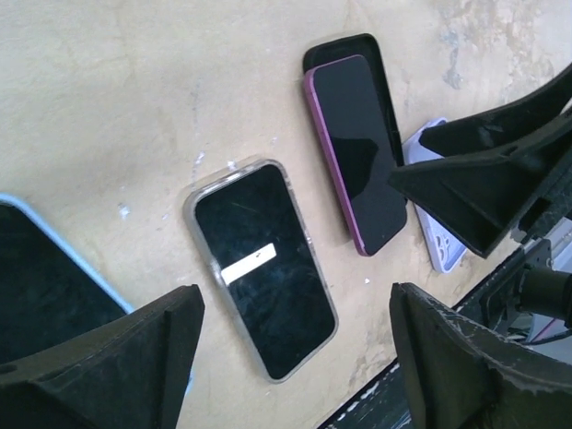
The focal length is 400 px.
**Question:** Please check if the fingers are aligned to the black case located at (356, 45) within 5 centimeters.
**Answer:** Yes

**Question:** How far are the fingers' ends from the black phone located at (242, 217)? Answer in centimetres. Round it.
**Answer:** 12 centimeters

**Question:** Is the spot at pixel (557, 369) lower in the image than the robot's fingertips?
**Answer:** Yes

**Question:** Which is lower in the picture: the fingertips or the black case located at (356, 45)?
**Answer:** The fingertips

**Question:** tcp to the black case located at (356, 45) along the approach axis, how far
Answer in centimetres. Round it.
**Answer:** 23 centimeters

